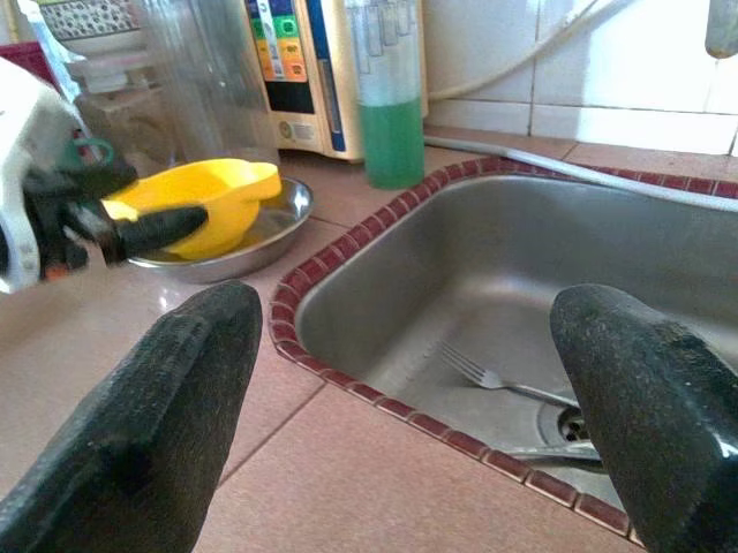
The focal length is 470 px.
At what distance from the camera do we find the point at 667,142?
46.3 centimetres

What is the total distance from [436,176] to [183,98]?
0.864 ft

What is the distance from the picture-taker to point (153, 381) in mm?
63

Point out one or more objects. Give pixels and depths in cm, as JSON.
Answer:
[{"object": "drain", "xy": [566, 424], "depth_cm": 40.3}, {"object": "fork", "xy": [491, 375], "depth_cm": 45.5}]

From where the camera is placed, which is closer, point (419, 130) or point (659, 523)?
point (659, 523)

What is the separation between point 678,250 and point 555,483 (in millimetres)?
312

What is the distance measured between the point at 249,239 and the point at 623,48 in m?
0.40

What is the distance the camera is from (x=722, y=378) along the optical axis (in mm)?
63

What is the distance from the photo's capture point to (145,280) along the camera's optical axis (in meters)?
0.38

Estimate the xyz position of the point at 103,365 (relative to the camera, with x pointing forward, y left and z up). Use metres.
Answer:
(0.295, 0.169, -0.060)

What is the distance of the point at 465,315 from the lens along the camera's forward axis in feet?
1.71

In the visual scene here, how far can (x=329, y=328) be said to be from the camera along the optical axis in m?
0.38

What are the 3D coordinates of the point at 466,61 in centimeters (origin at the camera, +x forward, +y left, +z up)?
(54.8, -11.7, 25.0)

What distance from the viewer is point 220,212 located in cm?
35.5

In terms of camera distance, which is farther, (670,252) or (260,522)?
(670,252)

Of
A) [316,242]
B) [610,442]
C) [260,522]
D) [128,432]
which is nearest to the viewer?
[128,432]

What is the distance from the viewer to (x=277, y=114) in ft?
1.70

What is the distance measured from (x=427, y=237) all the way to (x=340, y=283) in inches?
5.21
